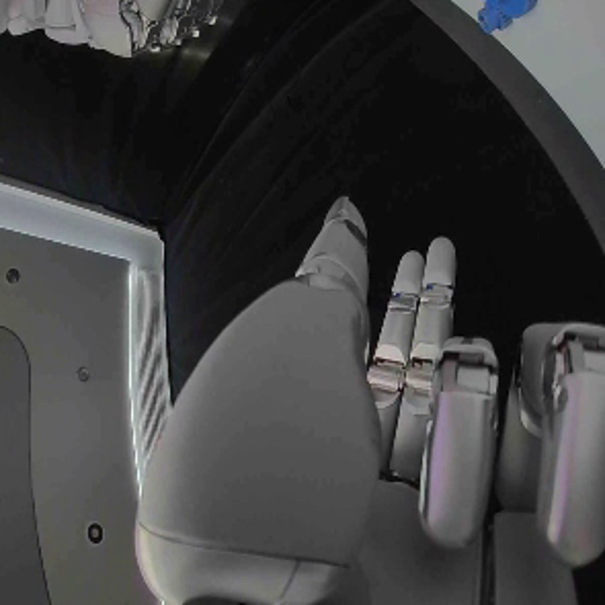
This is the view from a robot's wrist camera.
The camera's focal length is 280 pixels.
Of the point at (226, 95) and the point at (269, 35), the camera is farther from the point at (226, 95).
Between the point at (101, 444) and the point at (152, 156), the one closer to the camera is the point at (101, 444).
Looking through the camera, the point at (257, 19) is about 101 cm away.
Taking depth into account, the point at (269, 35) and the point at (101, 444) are 177 cm apart.
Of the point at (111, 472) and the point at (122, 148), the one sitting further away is the point at (122, 148).
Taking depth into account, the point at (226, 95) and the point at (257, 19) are 36 cm apart.
